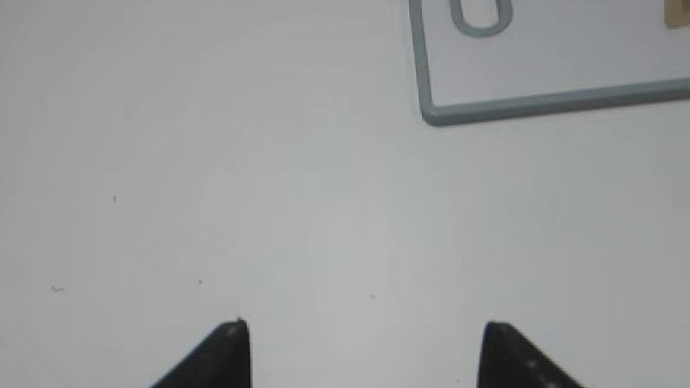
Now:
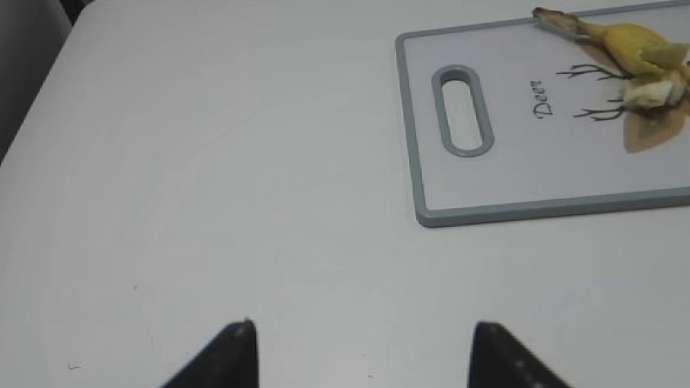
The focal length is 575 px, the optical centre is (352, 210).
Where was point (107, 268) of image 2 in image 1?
[82, 177]
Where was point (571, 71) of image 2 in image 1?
out of view
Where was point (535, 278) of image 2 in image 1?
[553, 183]
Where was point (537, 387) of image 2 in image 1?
on the gripper
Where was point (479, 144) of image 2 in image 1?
[494, 19]
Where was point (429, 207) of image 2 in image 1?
[436, 103]
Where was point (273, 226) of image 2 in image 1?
[260, 125]
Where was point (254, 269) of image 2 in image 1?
[243, 177]
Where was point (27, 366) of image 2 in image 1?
[11, 286]
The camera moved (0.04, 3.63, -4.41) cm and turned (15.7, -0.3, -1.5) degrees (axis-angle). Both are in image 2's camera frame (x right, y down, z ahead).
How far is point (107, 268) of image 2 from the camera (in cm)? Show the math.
Match in image 1: (82, 177)
Lens distortion: small
With the camera's turn undone = (82, 177) rotated by (-15.7, 0.3, 1.5) degrees = (79, 329)
Parallax in y = 329 - 268 = 61 px
Pixels from centre = 329 - 210 = 119 px
Depth = (focal length * move down - pixels from centre * move ahead) / parallax = (575 * 3.63 - 119 * (-4.41)) / 61 = (2087.25 - (-524.79)) / 61 = 2612.04 / 61 = 42.8 cm
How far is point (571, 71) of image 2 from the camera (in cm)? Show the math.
Match in image 1: out of view, so can't triangulate
Depth ≈ 48.8 cm
